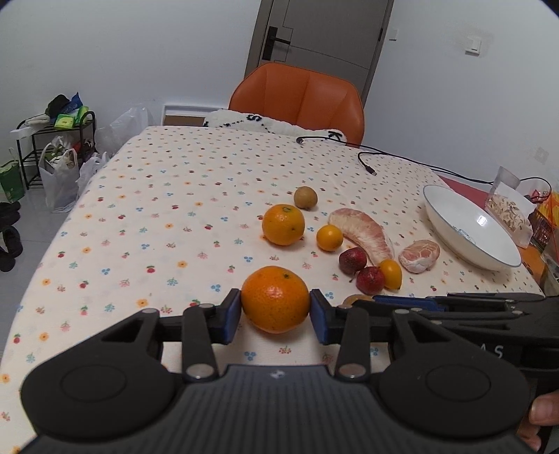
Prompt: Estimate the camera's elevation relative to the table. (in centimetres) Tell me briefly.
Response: The camera is at 15.2cm.

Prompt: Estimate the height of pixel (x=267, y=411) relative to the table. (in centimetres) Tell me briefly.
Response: It's 9.4cm up.

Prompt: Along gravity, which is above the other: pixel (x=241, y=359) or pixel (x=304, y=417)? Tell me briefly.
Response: It's pixel (x=304, y=417).

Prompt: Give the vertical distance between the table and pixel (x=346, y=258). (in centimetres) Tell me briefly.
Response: Its height is 1.6cm.

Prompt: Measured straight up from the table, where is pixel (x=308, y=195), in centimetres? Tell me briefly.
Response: It's 1.8cm up.

